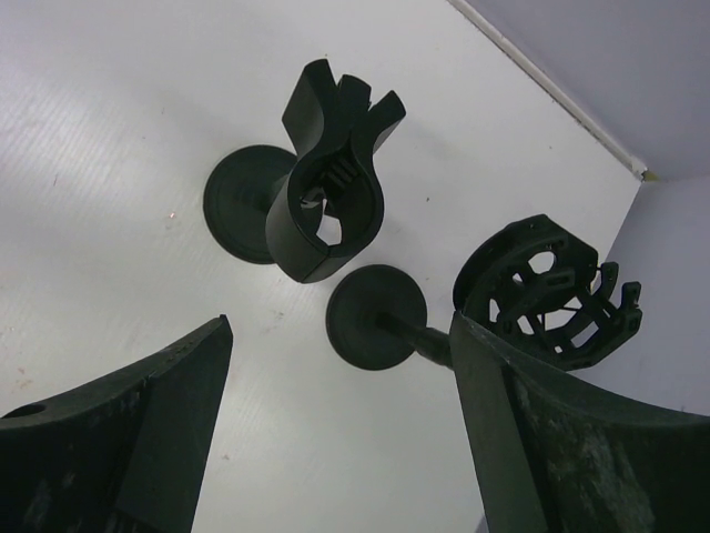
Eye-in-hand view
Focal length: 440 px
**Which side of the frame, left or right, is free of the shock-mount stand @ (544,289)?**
Left.

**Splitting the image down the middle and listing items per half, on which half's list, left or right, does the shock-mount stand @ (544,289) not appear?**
Left.

